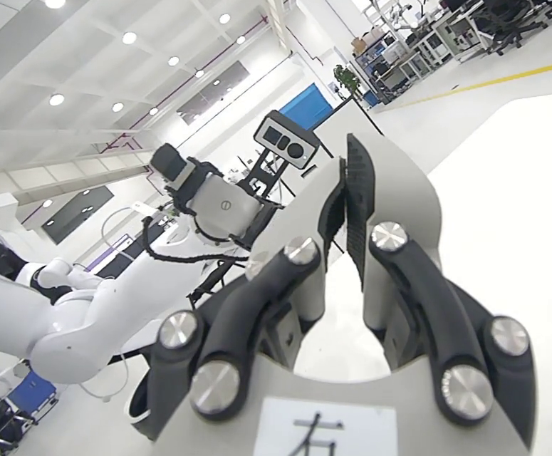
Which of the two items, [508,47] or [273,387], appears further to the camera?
[508,47]

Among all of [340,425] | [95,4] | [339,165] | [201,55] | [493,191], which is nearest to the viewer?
[340,425]

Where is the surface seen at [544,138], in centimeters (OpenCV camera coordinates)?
(35.0, -11.0, 38.1)

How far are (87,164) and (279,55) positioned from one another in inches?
145.06

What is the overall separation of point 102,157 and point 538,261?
6628mm

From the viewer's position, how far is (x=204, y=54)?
228.07 inches

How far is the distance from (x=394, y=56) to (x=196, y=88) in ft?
11.463

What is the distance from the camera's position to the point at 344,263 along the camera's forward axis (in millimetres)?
612

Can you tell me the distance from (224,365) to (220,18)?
6230 mm

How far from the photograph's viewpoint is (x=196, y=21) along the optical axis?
4.900m

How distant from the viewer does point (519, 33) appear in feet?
10.140

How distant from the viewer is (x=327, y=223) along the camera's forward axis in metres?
0.101

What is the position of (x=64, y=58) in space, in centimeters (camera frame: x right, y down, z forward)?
(-248.6, -197.0, 404.8)

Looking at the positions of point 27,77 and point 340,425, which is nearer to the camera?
point 340,425

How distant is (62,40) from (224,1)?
7.756ft

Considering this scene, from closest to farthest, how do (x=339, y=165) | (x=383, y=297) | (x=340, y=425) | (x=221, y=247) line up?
(x=340, y=425) < (x=383, y=297) < (x=339, y=165) < (x=221, y=247)

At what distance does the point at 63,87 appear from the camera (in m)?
4.467

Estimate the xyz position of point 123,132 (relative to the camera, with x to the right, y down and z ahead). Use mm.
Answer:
(-2577, -1656, 6123)

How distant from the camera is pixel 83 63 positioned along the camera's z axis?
14.126 feet

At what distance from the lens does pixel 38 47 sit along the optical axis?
368.8 cm

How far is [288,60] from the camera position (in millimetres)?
5753

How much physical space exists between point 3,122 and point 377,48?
17.132 ft

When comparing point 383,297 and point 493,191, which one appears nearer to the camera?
point 383,297
